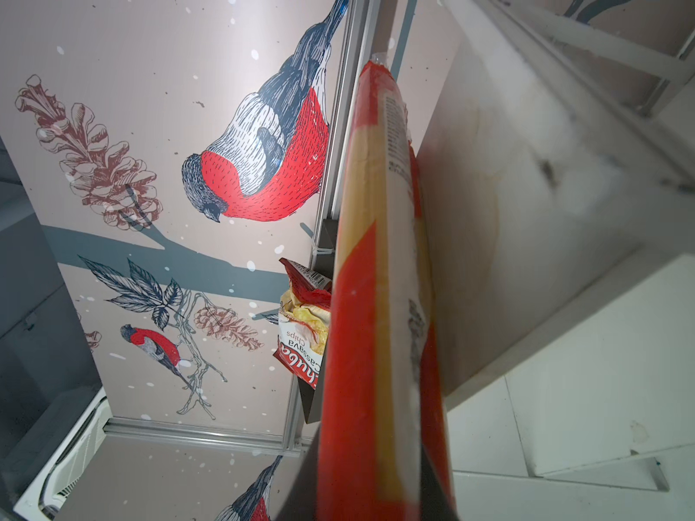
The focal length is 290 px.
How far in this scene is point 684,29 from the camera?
34.0 centimetres

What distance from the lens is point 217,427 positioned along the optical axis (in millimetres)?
954

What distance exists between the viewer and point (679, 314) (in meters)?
0.182

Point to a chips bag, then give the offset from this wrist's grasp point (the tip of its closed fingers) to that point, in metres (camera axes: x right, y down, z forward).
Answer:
[303,324], offset (-0.082, 0.059, 0.439)

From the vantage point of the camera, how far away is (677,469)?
0.287 metres

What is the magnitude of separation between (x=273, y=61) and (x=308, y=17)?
71 millimetres

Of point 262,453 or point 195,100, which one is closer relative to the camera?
point 195,100

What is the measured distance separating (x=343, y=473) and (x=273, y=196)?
51.0 cm

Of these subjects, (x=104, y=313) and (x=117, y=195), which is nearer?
(x=117, y=195)

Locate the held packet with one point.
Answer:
[370,293]

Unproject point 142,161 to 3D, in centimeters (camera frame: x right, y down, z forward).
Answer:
(-33.9, -15.5, 51.0)

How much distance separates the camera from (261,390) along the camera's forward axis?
0.851 m

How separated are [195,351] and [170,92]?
0.569 metres

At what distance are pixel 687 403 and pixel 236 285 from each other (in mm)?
660

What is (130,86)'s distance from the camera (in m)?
0.444

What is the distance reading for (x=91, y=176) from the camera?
1.748 feet

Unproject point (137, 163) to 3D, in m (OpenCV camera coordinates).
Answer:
(-0.348, -0.153, 0.512)

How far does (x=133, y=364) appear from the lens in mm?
807

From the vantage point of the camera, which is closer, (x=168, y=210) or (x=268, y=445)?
(x=168, y=210)
